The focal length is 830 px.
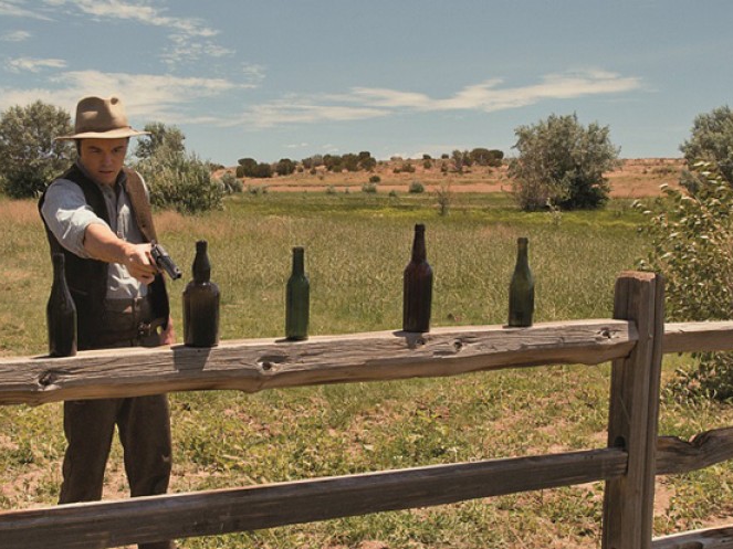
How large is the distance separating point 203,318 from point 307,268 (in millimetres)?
11257

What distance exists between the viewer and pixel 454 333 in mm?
2732

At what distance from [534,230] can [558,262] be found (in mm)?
9214

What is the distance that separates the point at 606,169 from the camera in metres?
40.8

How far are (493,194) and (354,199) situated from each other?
31.1 feet

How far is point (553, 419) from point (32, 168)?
120 ft

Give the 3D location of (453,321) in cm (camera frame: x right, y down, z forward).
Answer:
(99, 55, 968)

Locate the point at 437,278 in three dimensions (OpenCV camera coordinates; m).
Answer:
(1.07, 0.07, 12.94)

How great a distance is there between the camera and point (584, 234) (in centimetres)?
2338

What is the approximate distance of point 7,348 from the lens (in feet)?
25.4

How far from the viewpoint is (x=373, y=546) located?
4051mm

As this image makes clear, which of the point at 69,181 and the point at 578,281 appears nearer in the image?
the point at 69,181

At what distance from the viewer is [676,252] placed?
7.21 metres

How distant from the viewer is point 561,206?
38.7 m

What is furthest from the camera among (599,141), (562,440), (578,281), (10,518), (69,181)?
(599,141)

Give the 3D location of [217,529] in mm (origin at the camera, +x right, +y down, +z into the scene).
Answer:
(-443, 758, 2416)

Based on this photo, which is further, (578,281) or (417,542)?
(578,281)

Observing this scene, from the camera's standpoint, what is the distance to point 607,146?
40086mm

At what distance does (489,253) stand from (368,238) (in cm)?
397

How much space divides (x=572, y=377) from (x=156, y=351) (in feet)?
19.1

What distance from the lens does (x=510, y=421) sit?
6.17 meters

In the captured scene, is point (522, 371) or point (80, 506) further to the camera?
point (522, 371)

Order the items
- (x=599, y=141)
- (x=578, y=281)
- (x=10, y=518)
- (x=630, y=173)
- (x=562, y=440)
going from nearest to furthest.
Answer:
(x=10, y=518)
(x=562, y=440)
(x=578, y=281)
(x=599, y=141)
(x=630, y=173)
